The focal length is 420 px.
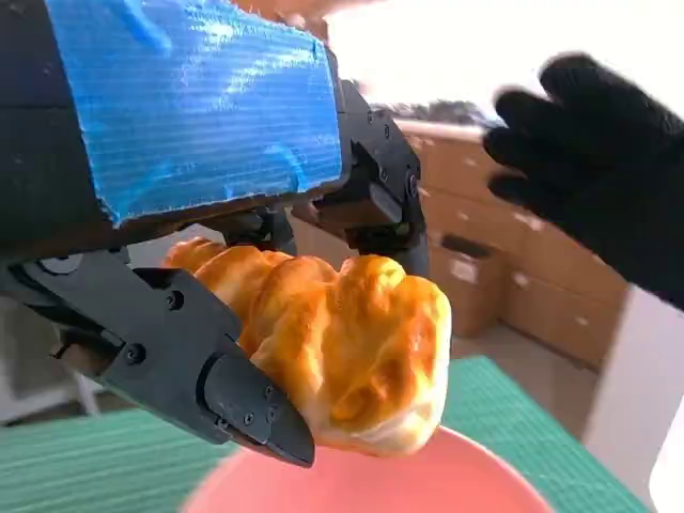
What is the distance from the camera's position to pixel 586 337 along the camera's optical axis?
157.9 centimetres

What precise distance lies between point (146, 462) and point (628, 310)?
877 millimetres

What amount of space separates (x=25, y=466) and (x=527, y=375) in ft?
5.158

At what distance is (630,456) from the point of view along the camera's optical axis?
866 mm

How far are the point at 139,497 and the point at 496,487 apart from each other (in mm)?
267

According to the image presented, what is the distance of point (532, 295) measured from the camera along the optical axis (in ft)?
5.708

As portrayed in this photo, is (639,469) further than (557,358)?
No

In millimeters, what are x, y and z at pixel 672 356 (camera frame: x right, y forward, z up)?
(606, 758, -178)

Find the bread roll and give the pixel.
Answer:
[342,357]

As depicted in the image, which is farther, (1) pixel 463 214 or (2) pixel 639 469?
(1) pixel 463 214

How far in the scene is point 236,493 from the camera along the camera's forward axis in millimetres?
243

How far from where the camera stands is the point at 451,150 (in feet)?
6.501

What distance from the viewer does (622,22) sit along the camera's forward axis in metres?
1.592

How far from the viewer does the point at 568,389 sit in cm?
148.3

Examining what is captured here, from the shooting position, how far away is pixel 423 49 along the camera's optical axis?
2.405m

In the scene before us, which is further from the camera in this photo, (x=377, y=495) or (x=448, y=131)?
(x=448, y=131)

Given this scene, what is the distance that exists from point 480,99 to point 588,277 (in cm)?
110.7

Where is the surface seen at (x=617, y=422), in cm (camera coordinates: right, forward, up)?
(58.8, 88.3, -34.8)
